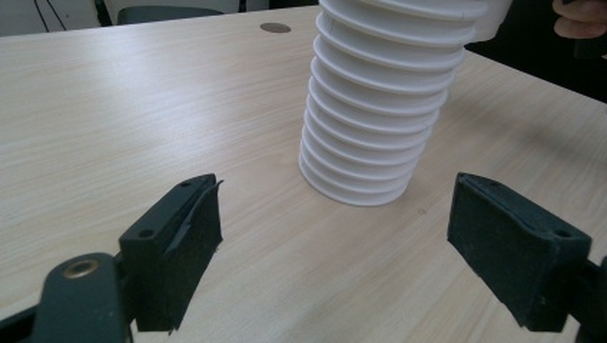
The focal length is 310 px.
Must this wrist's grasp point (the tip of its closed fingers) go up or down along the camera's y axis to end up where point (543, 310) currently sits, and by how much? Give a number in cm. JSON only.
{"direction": "down", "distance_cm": 2.3}

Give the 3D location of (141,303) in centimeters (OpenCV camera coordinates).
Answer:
(-3.5, 2.9, 6.7)

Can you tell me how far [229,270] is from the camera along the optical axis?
17.3 centimetres

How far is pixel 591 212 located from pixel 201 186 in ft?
1.01

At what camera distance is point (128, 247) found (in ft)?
0.21

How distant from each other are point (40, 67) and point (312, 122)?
29.6 centimetres

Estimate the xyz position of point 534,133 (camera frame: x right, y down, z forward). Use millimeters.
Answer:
(250, -41, 334)

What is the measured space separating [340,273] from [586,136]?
349 mm

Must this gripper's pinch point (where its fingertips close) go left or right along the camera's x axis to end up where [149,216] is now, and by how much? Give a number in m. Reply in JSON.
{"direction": "left", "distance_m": 0.045}

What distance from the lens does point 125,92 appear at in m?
0.29

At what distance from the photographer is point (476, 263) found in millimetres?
86

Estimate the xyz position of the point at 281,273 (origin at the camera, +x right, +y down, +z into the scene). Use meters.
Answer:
(-0.013, 0.058, 0.176)

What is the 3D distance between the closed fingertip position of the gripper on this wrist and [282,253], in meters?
0.09

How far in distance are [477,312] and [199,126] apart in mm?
241

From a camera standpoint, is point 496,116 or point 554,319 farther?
point 496,116

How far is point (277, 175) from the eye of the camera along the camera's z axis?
0.23 metres

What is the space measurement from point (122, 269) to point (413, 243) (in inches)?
7.02

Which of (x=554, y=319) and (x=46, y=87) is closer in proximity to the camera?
(x=554, y=319)

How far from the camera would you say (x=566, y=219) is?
238 mm

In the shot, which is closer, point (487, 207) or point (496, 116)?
point (487, 207)

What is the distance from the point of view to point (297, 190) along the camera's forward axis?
22.6 centimetres

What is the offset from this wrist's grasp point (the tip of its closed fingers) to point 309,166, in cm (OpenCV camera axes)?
(-0.5, -1.1, 11.0)

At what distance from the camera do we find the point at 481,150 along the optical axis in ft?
0.97

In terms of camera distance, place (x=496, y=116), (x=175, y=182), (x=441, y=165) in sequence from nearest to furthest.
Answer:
(x=175, y=182)
(x=441, y=165)
(x=496, y=116)

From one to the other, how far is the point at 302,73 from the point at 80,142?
237 mm

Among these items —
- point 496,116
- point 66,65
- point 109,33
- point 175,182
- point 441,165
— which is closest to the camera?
point 175,182

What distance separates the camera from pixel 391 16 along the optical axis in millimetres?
144
